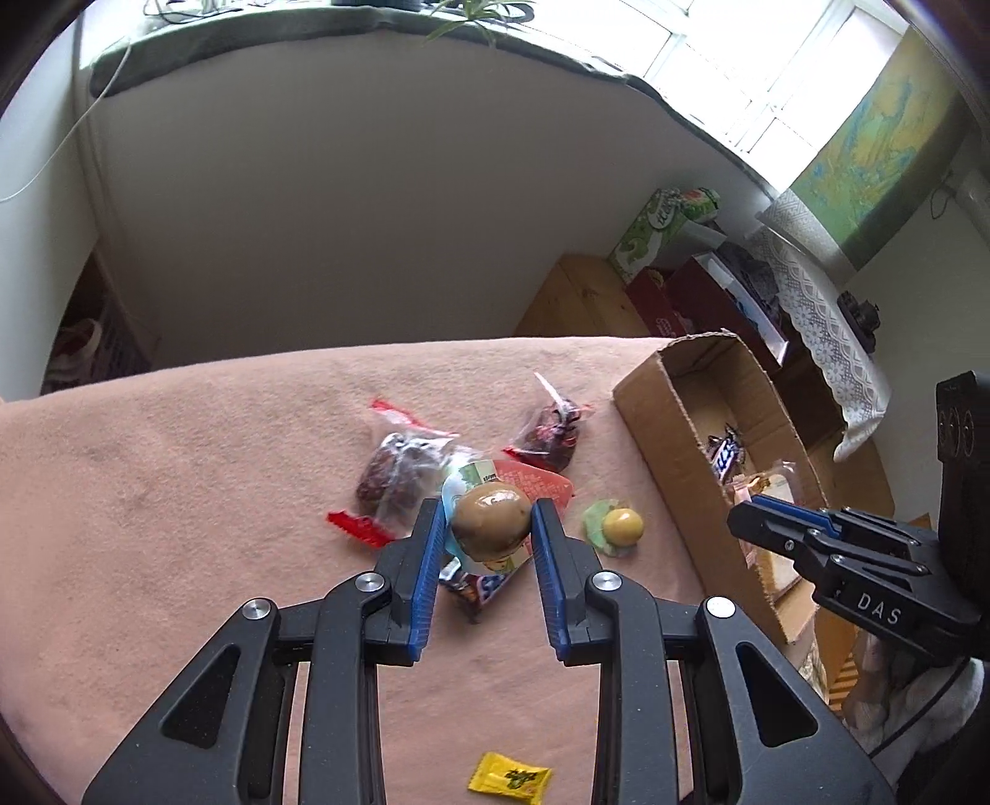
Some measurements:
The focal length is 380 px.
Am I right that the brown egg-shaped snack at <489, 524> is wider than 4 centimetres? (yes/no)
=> no
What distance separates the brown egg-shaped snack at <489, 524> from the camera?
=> approximately 113 millimetres
